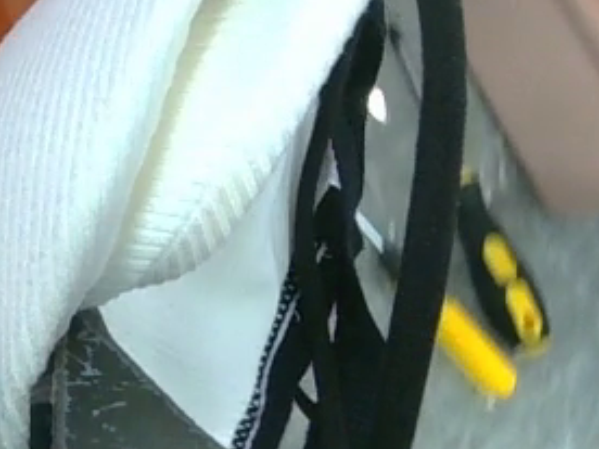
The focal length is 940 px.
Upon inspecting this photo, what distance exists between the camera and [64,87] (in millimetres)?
108

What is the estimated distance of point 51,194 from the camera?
105 mm

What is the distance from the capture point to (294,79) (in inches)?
4.94

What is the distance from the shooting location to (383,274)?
52.3cm

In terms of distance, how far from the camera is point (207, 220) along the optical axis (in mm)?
118

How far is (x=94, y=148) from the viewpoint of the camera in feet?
0.347

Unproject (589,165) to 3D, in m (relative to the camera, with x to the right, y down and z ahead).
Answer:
(0.153, -0.034, 0.568)

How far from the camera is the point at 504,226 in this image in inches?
23.34

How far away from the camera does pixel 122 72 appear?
4.27 inches

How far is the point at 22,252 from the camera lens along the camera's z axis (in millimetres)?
104

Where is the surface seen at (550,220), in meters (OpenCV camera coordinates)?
(0.144, -0.004, 0.615)

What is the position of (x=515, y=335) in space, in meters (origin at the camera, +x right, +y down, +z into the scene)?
(0.109, 0.057, 0.544)
